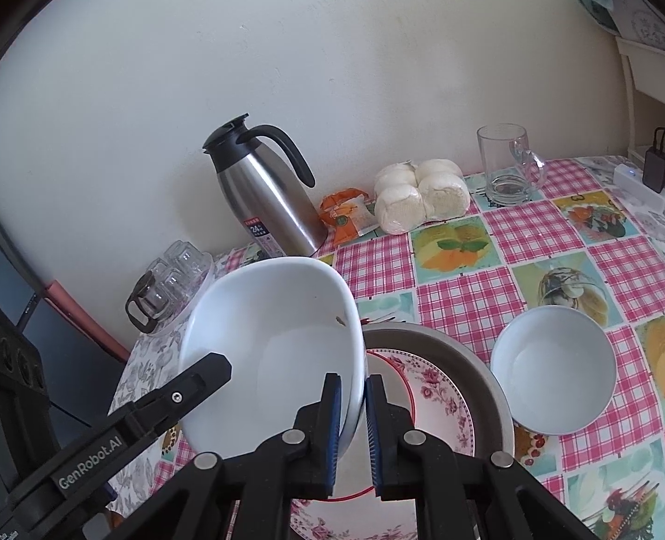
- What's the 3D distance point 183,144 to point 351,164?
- Approximately 38.6 centimeters
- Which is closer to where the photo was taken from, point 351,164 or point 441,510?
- Point 441,510
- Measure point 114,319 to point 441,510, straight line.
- Approximately 155.4 centimeters
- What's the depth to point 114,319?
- Approximately 110.7 centimeters
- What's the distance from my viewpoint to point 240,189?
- Approximately 43.8 centimeters
